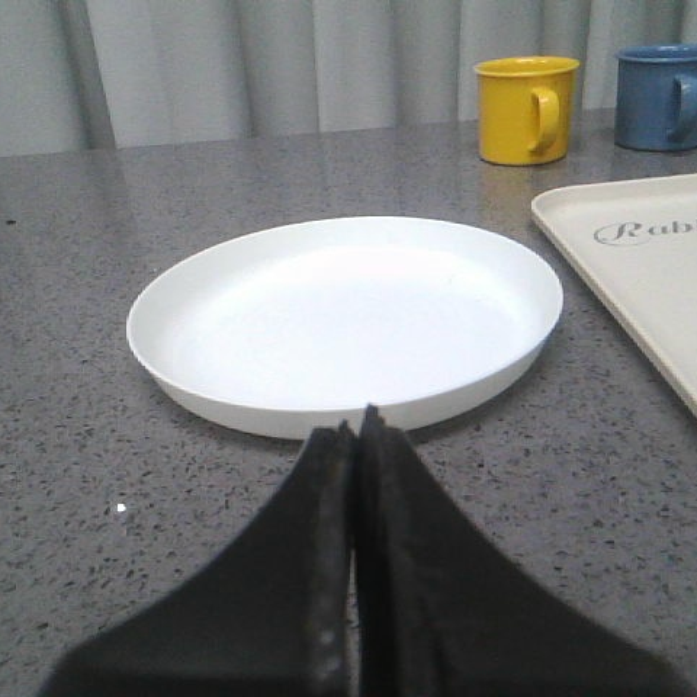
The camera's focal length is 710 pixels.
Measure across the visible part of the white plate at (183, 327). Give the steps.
True size ≈ 17.1 cm
Edges: (130, 346), (563, 306)
Size in the image = sqrt((563 - 130)^2 + (346 - 306)^2) = 435 px
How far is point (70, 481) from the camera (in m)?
0.241
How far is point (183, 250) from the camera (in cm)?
43.9
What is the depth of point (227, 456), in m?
0.247
